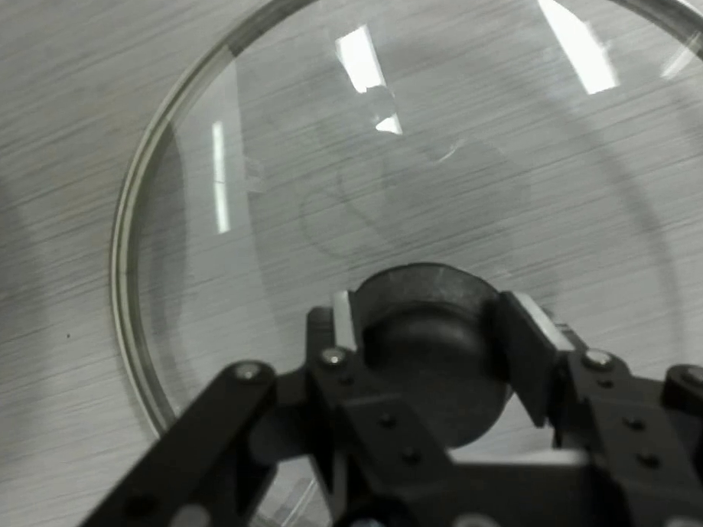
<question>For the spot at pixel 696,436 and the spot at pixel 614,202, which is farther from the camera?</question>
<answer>the spot at pixel 614,202</answer>
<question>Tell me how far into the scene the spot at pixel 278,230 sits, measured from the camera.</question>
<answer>about 242 mm</answer>
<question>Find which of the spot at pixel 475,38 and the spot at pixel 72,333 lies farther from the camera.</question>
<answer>the spot at pixel 72,333</answer>
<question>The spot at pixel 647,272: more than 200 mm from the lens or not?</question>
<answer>yep</answer>
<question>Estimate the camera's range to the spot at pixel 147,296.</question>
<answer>about 251 mm</answer>
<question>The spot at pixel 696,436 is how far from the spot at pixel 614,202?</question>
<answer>about 132 mm</answer>
